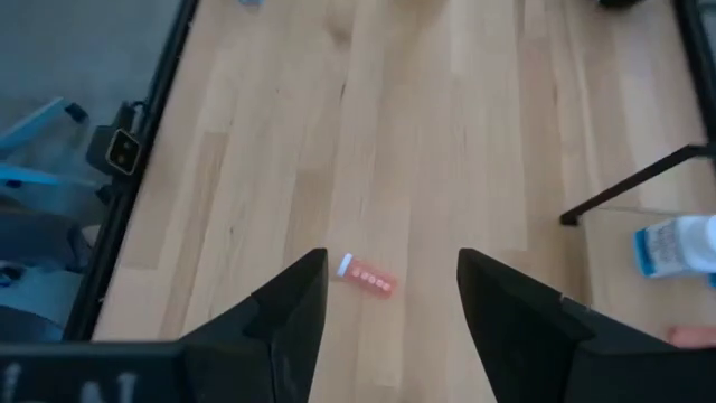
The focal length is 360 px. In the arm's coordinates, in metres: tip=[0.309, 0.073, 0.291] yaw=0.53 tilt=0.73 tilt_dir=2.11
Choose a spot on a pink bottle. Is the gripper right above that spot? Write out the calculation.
Pink bottle: pixel (359, 273)
Where the gripper would land: (367, 317)
Error right in the image ≈ -0.009 m
Error up in the image ≈ 0.047 m
Image right, in the arm's axes = (cos(yaw), sin(yaw)) = (cos(0.53), sin(0.53)) = (0.863, 0.506)
Image up, in the arm's axes = (-sin(yaw), cos(yaw)) = (-0.506, 0.863)
Move = error right × image right + error up × image up = -0.009 × (0.863, 0.506) + 0.047 × (-0.506, 0.863) = (-0.032, 0.036) m
Target = tip + move = (0.309, 0.073) + (-0.032, 0.036) = (0.277, 0.109) m
Length of the move = √((-0.032)² + 0.036²) = 0.048 m
Lined up (within 0.02 m)? 0.048 ≥ 0.02, so no
